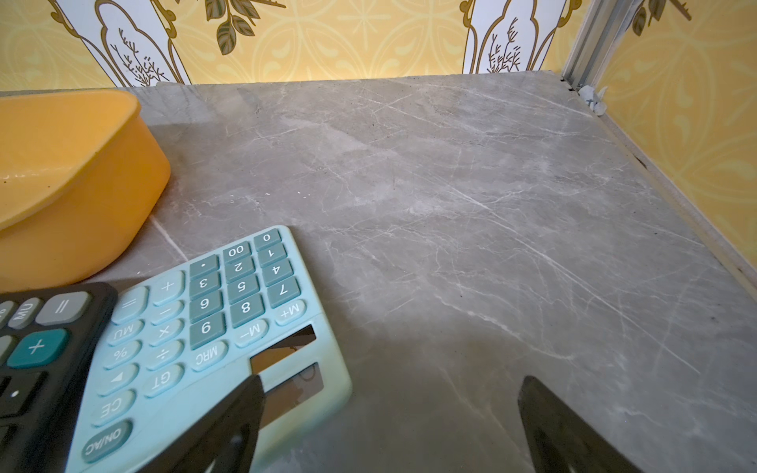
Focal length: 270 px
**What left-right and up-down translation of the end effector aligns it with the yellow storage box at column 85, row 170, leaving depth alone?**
Left 188 mm, up 49 mm.

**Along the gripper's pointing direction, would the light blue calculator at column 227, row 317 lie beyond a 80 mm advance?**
No.

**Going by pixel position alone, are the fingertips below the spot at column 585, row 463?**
No.

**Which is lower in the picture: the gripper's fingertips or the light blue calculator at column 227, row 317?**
The gripper's fingertips.

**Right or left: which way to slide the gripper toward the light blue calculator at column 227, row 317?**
Left.

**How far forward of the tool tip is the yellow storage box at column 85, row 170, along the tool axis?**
Around 101 mm.

